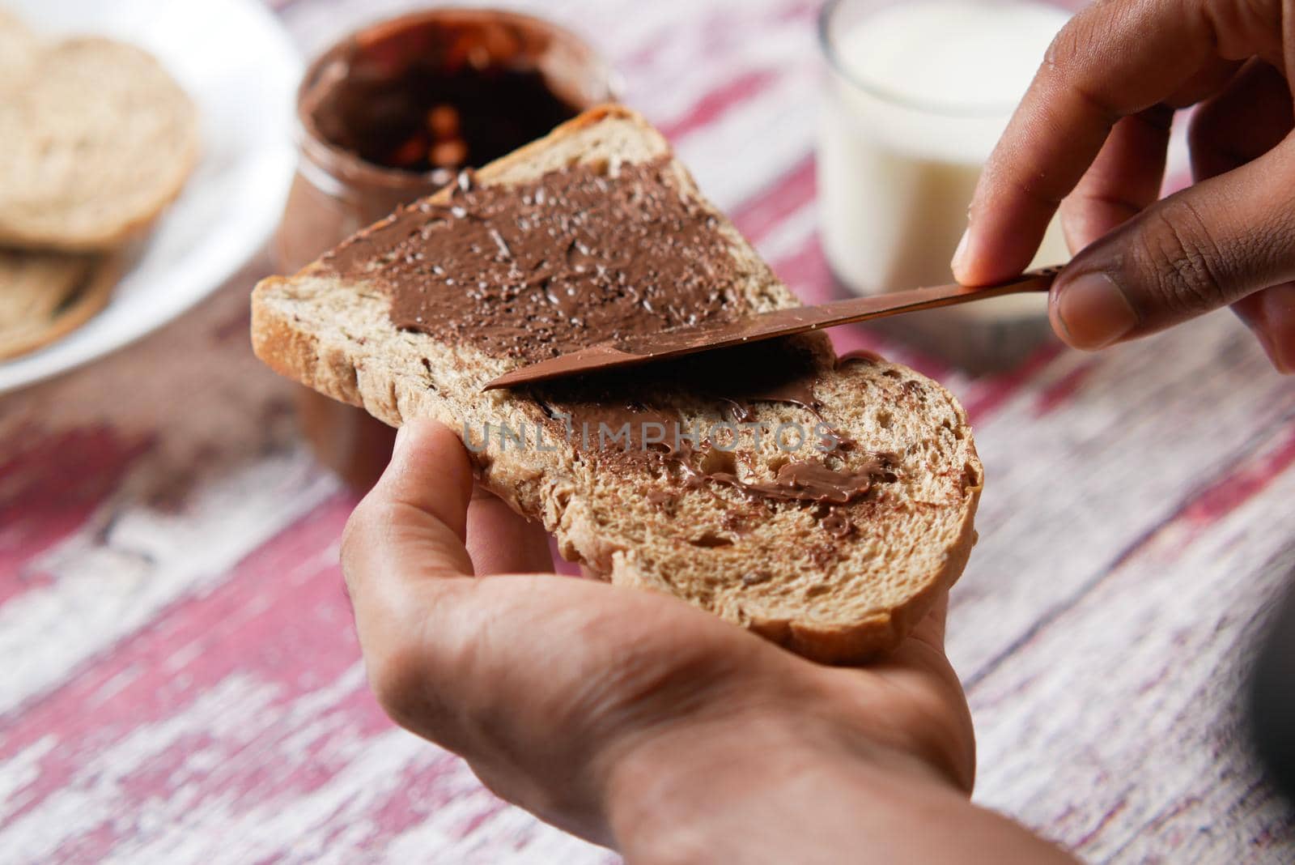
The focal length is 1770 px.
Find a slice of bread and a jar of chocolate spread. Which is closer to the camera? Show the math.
Slice of bread: pixel (666, 495), depth: about 28.0 cm
Jar of chocolate spread: pixel (418, 145), depth: about 37.7 cm
Depths: 28.0 < 37.7
Closer: slice of bread
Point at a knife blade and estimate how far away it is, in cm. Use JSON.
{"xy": [762, 329], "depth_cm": 28.5}
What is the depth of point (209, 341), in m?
0.421
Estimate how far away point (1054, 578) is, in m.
0.375
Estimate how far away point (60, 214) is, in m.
0.396
